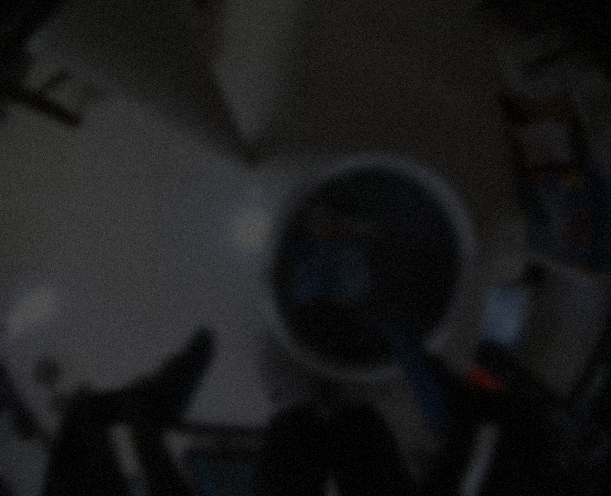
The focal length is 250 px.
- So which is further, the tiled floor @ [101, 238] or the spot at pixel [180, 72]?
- That would be the tiled floor @ [101, 238].
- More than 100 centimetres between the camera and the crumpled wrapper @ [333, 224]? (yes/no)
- no
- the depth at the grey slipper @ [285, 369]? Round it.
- I'd say 46 centimetres.
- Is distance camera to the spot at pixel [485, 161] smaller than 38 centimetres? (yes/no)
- no
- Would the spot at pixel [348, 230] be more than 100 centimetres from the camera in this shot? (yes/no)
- no
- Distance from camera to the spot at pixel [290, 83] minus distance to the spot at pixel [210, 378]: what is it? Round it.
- My estimate is -8 centimetres.
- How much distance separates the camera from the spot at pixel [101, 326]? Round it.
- It's about 49 centimetres away.
